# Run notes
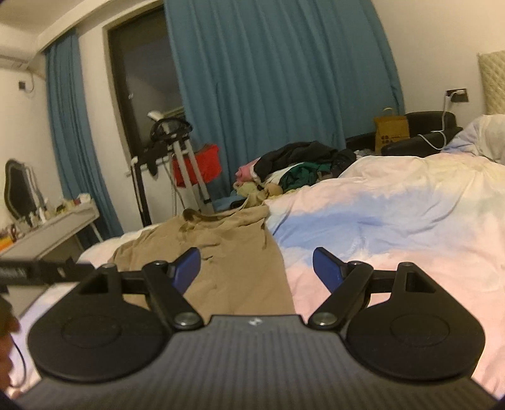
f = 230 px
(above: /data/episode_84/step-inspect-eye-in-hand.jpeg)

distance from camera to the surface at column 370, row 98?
166 centimeters
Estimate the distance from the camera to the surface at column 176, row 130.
127 centimeters
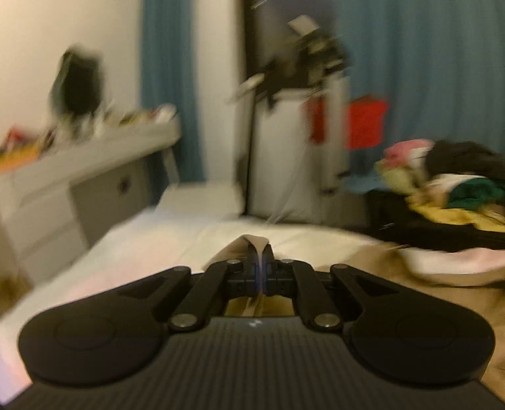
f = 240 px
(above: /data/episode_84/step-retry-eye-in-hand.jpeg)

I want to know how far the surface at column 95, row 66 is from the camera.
111 centimeters
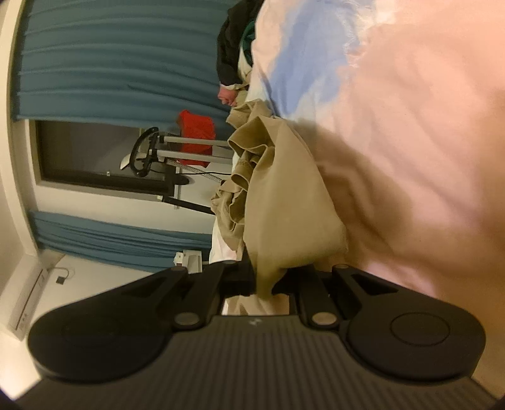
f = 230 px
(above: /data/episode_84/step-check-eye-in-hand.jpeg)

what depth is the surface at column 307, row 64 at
28 centimeters
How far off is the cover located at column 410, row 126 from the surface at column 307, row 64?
20 centimeters
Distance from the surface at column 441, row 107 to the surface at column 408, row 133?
3 centimeters
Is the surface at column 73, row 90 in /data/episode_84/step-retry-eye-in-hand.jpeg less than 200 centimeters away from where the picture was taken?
yes
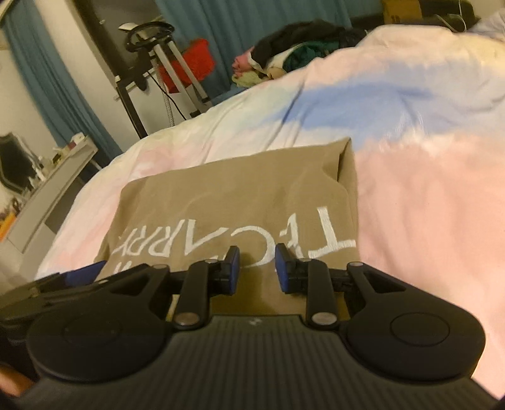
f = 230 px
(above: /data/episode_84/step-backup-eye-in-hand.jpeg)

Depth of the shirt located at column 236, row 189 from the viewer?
22 centimeters
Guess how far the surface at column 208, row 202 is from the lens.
22 centimeters
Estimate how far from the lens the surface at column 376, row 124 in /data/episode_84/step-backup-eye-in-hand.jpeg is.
28 centimeters
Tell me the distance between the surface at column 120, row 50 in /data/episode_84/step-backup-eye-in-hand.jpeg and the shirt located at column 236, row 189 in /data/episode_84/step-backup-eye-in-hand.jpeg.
196 centimeters
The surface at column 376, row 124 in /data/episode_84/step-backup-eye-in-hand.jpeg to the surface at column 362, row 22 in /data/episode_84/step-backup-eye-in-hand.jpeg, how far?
149 centimeters
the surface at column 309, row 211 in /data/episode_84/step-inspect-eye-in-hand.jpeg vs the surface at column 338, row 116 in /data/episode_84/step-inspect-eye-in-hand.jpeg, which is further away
the surface at column 338, row 116 in /data/episode_84/step-inspect-eye-in-hand.jpeg
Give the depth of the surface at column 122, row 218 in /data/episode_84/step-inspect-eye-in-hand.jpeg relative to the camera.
189 centimeters
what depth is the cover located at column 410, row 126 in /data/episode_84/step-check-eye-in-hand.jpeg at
13 centimeters
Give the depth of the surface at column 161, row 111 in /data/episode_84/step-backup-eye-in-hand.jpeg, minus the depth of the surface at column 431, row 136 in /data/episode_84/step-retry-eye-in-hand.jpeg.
59 centimeters
